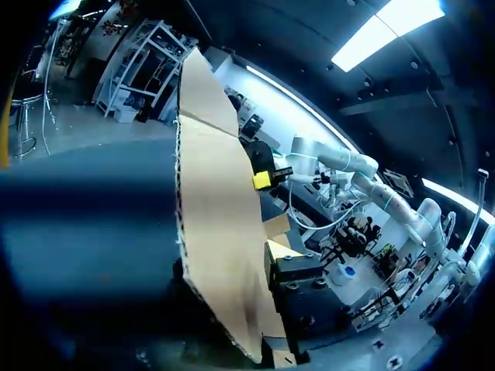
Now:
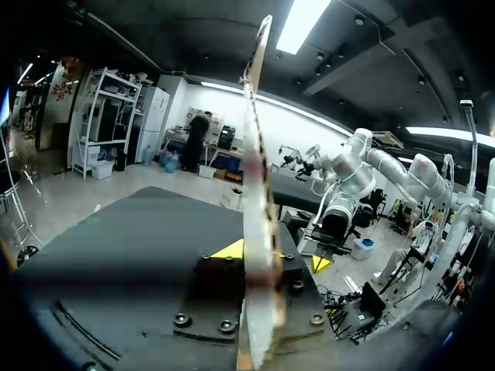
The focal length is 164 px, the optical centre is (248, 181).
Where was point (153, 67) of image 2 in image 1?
[205, 36]
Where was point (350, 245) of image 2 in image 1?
[331, 268]
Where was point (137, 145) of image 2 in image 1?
[166, 103]
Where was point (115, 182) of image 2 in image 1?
[134, 130]
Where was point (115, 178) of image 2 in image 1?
[134, 127]
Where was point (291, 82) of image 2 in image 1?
[331, 96]
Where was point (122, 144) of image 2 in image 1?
[152, 98]
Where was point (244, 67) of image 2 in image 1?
[292, 66]
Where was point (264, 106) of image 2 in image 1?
[297, 109]
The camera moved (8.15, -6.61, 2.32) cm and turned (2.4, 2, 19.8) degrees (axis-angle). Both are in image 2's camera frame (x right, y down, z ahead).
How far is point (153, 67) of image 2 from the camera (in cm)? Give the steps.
In image 1: (205, 36)
Lens distortion: too large to triangulate
Depth ~ 322.2 cm
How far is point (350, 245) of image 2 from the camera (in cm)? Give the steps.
In image 1: (331, 268)
Lens distortion: too large to triangulate
Depth ~ 211.2 cm
